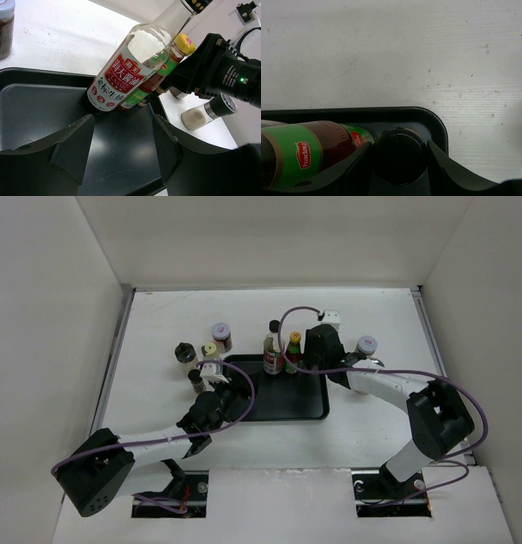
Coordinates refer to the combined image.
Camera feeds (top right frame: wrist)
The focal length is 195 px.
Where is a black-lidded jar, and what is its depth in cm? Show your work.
Pixel: (398, 160)
Opposite edges: (396, 127), (401, 184)
Size in pixels = sqrt((401 - 396)**2 + (184 - 127)**2) = 57 px
Real size ~ 4.0 cm
Depth = focal length * real size / size in pixels = 195 * 4.0 / 57 = 13.7 cm
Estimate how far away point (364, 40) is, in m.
0.26
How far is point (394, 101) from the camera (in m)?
0.25
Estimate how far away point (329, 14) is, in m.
0.27
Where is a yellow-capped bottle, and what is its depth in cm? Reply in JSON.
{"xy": [307, 154], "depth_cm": 10.7}
